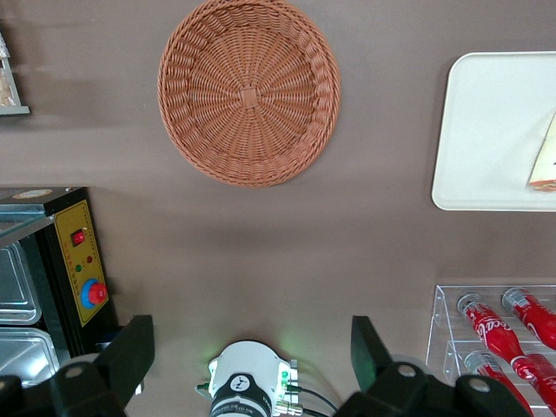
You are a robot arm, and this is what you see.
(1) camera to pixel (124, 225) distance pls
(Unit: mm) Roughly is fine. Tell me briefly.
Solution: Looks like 692 millimeters.
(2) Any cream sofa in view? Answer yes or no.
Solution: no
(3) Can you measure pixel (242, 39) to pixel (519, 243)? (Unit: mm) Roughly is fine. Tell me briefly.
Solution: Just about 633 millimeters.
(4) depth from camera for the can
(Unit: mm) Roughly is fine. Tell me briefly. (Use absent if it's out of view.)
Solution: absent
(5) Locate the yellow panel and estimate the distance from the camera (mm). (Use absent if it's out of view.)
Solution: (75, 260), 622 millimeters
